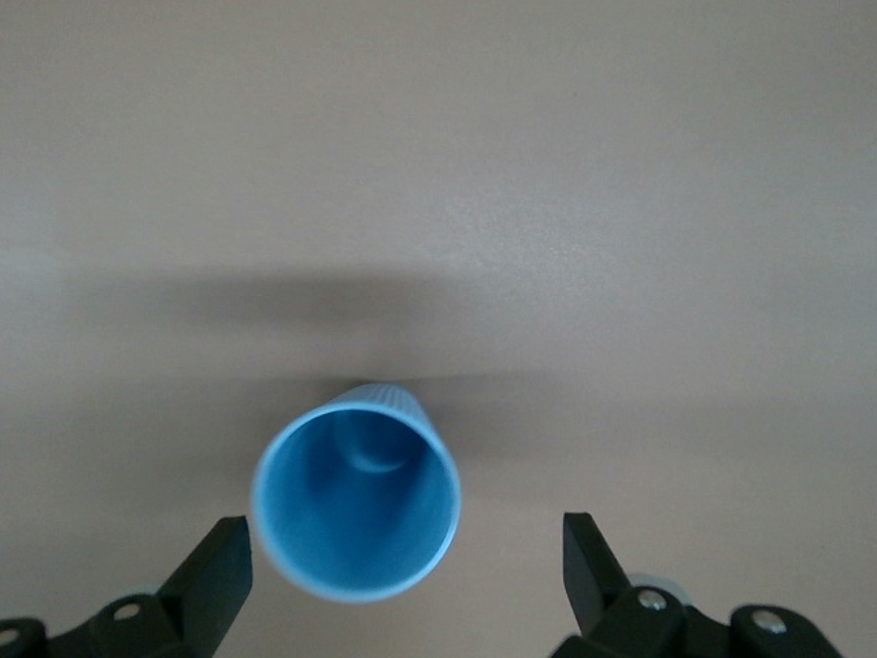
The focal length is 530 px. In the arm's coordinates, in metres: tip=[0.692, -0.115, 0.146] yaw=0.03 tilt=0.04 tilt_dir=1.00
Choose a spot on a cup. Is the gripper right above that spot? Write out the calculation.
Cup: pixel (358, 496)
Spot straight below the gripper: (415, 413)
Gap right in the picture ≈ -0.031 m
Gap up in the picture ≈ -0.038 m
Picture right, in the arm's axes = (cos(yaw), sin(yaw)) = (cos(0.03), sin(0.03)) = (1.000, 0.030)
Picture up, in the arm's axes = (-sin(yaw), cos(yaw)) = (-0.030, 1.000)
Move = gap right * picture right + gap up * picture up = -0.031 * (1.000, 0.030) + (-0.038) * (-0.030, 1.000) = (-0.030, -0.039) m
Target = tip + move = (0.692, -0.115) + (-0.030, -0.039) = (0.662, -0.154) m
Distance to move = sqrt((-0.030)^2 + (-0.039)^2) = 0.049 m
Lined up (within 0.02 m)? 0.049 >= 0.02, so no
